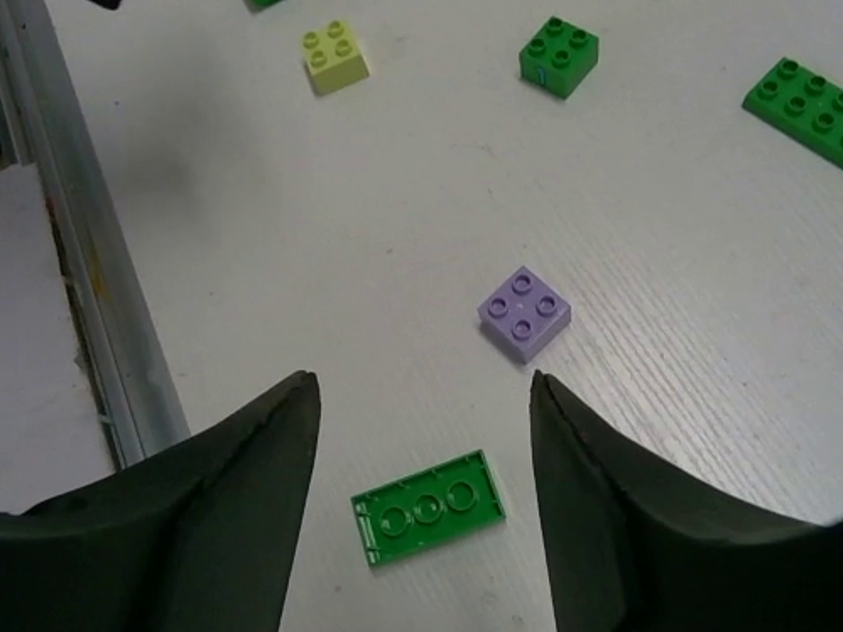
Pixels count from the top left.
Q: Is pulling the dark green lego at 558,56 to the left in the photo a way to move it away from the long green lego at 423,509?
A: No
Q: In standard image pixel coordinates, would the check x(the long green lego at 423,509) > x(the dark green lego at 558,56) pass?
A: No
